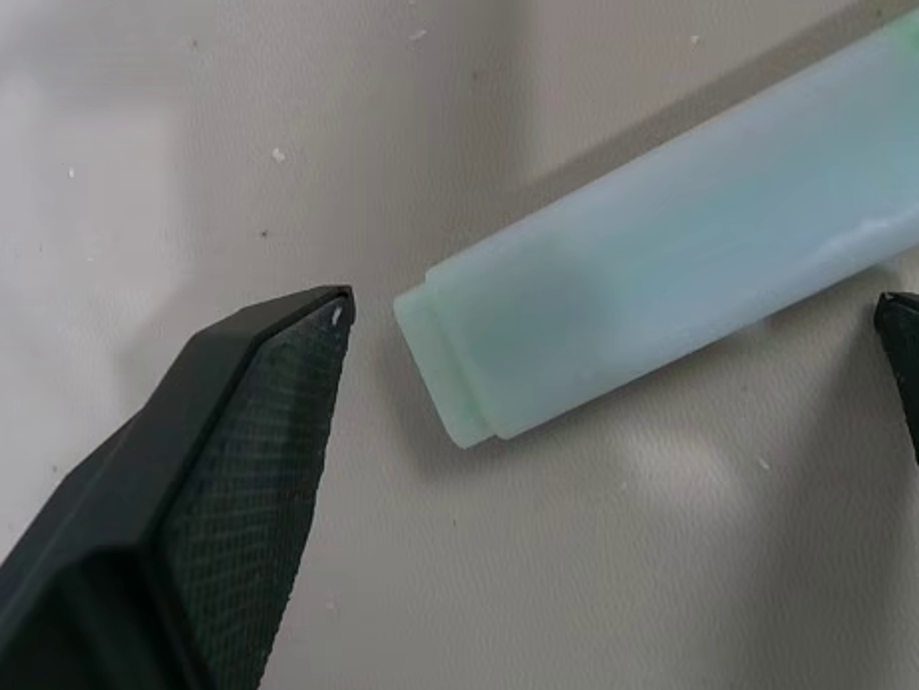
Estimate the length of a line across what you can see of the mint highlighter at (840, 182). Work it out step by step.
Real span ≈ 2.4 cm
Endpoints: (787, 79), (880, 259)
Span in pixels = √((880 − 787)² + (259 − 79)²) = 203 px
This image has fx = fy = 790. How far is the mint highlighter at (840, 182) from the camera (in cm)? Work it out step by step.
Depth = focal length × real span ÷ span in pixels = 790 × 2.4 ÷ 203 = 9.3 cm
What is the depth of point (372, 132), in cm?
11.6
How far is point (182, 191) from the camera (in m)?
0.123
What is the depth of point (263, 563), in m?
0.074
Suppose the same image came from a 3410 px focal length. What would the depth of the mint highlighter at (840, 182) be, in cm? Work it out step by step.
Depth = focal length × real span ÷ span in pixels = 3410 × 2.4 ÷ 203 = 40.3 cm
